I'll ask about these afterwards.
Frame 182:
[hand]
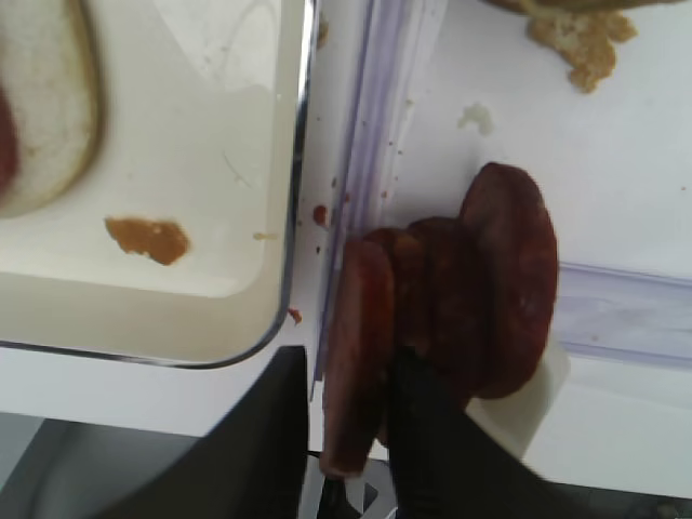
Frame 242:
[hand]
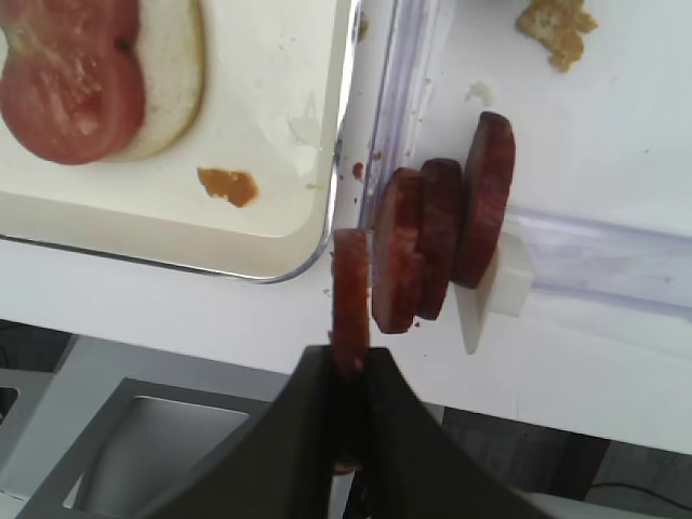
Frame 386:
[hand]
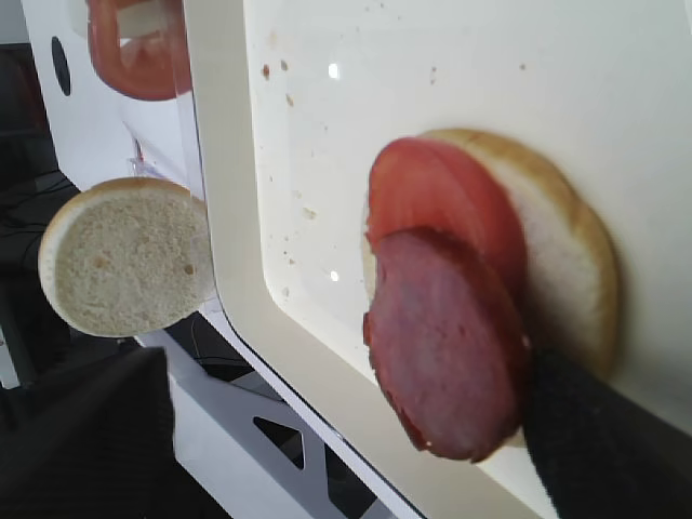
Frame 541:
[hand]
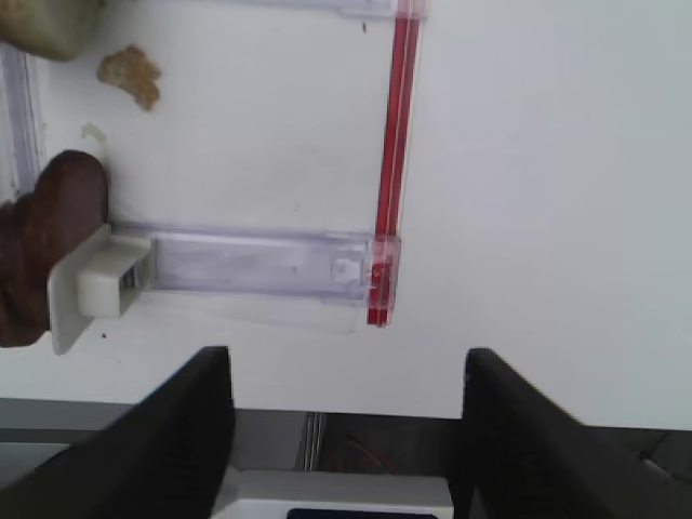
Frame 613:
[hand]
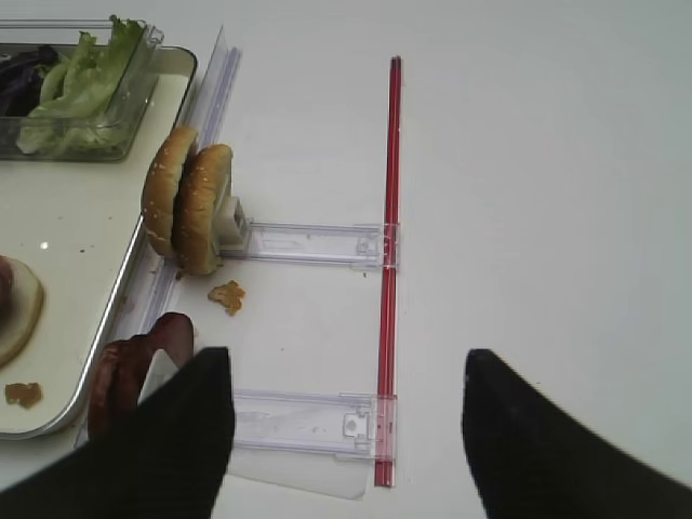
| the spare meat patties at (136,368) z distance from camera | 29.2 cm |
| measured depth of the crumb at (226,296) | 37.6 cm |
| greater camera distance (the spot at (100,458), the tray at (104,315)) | The tray at (104,315) |
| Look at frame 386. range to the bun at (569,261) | 12.2 cm |
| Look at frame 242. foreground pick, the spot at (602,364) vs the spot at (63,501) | The spot at (602,364) |
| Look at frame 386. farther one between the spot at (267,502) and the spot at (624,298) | The spot at (267,502) |
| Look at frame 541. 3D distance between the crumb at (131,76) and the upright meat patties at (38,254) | 8.3 cm |
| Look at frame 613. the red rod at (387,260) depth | 39.6 cm |
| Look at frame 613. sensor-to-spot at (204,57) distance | 53.3 cm |
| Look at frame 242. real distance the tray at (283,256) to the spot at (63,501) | 23.1 cm |
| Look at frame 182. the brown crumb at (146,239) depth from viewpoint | 17.0 cm |
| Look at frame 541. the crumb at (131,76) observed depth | 22.4 cm |
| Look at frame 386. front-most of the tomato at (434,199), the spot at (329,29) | The tomato at (434,199) |
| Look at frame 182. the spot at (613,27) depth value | 13.8 cm |
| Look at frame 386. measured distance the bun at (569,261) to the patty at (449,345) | 3.4 cm |
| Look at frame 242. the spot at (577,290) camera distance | 22.5 cm |
